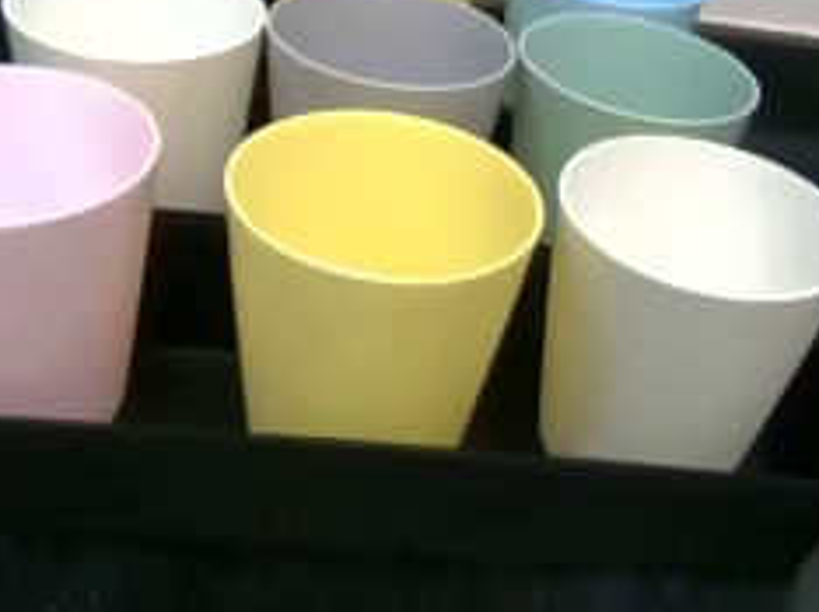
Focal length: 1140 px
> In a horizontally flipped copy of this photo, which side would the white cup seen at (705, 243) be on compared with the yellow cup seen at (386, 211), right or left?
Left
> If I stand where the camera is, which way do I move my hand to go from the white cup seen at (705, 243) to the yellow cup seen at (386, 211), right or left?
Left
